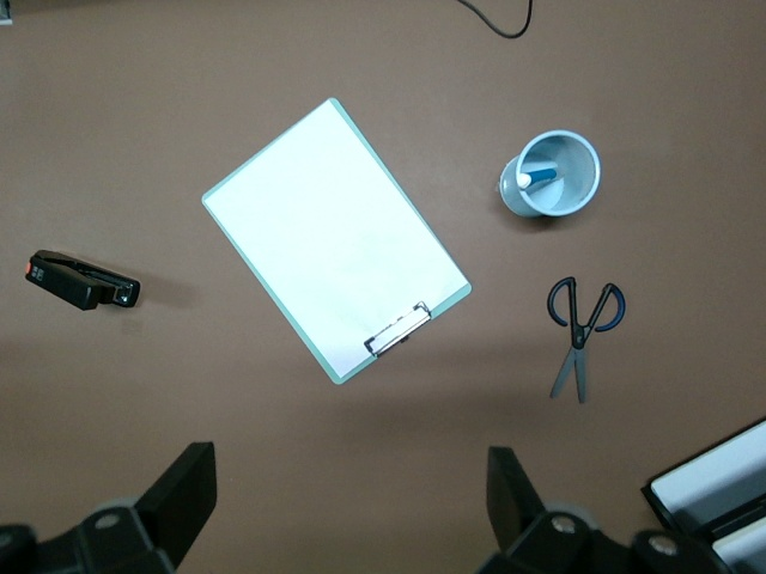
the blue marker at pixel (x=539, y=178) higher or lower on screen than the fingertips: Higher.
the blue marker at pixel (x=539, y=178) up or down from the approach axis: Up.
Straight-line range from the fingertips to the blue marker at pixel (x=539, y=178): 435 millimeters.
